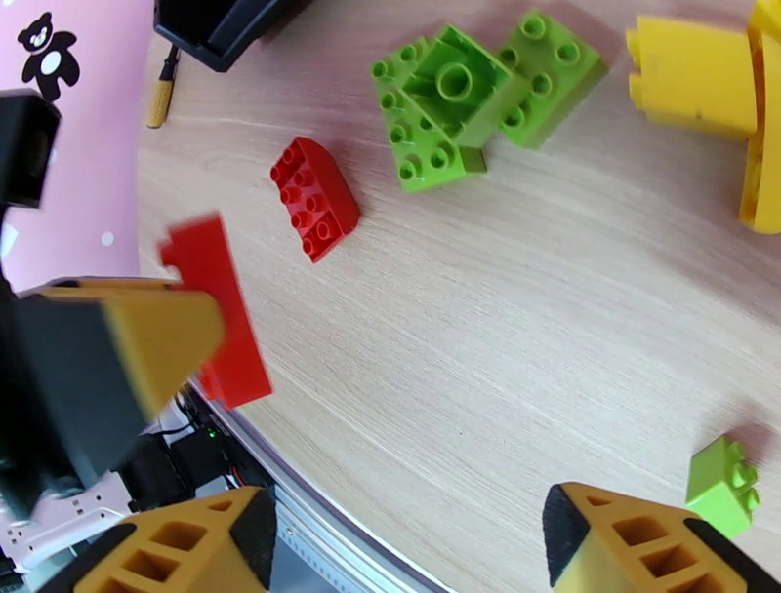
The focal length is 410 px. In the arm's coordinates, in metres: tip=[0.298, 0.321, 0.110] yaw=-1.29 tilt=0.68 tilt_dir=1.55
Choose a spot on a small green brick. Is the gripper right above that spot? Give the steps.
Small green brick: at (462, 87)
Spot straight below the gripper: (555, 368)
Gap right in the image ~ -0.028 m
Gap up in the image ~ 0.109 m
Image right, in the arm's axes = (cos(yaw), sin(yaw)) = (cos(-1.29), sin(-1.29)) = (0.277, -0.961)
Image up, in the arm's axes = (-sin(yaw), cos(yaw)) = (0.961, 0.277)
Move = gap right * image right + gap up * image up = -0.028 * (0.277, -0.961) + 0.109 * (0.961, 0.277) = (0.097, 0.057) m
Target = tip + move = (0.298, 0.321) + (0.097, 0.057) = (0.395, 0.378) m
Distance to move = sqrt(0.097**2 + 0.057**2) = 0.113 m
Lined up (within 0.02 m)? 0.113 >= 0.02, so no
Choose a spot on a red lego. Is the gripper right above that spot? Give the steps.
Red lego: at (315, 194)
Spot straight below the gripper: (555, 368)
Gap right in the image ~ -0.123 m
Gap up in the image ~ 0.071 m
Image right, in the arm's axes = (cos(yaw), sin(yaw)) = (cos(-1.29), sin(-1.29)) = (0.277, -0.961)
Image up, in the arm's axes = (-sin(yaw), cos(yaw)) = (0.961, 0.277)
Move = gap right * image right + gap up * image up = -0.123 * (0.277, -0.961) + 0.071 * (0.961, 0.277) = (0.034, 0.138) m
Target = tip + move = (0.298, 0.321) + (0.034, 0.138) = (0.332, 0.459) m
Distance to move = sqrt(0.034**2 + 0.138**2) = 0.142 m
Lined up (within 0.02 m)? 0.142 >= 0.02, so no
